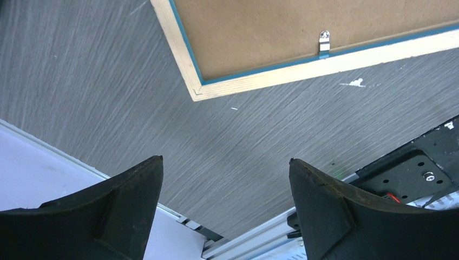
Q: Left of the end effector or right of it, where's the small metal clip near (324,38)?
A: I'd say right.
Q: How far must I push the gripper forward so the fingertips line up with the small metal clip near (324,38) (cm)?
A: It's 10.6cm.
